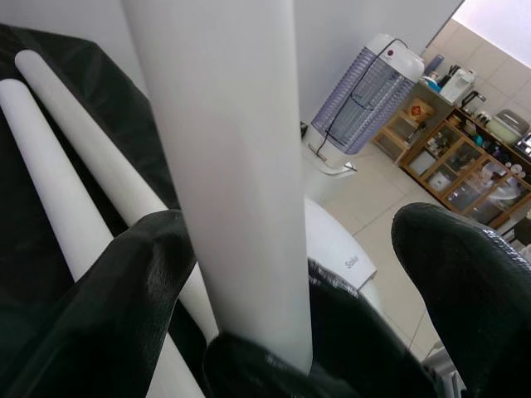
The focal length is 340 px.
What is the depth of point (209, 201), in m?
0.067
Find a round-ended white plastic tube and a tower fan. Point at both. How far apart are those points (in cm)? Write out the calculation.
Round-ended white plastic tube: pixel (218, 58), depth ≈ 5.6 cm
Tower fan: pixel (386, 70), depth ≈ 90.3 cm
Difference in the image plane ≈ 45.6 cm
Depth difference = 90.3 − 5.6 = 84.7 cm
Straight-line distance = √(difference in the image plane² + depth difference²) = √(45.6² + 84.7²) = 96.2 cm
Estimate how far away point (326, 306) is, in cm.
9.9
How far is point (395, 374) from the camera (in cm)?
9.2
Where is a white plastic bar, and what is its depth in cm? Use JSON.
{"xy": [133, 198], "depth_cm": 25.4}
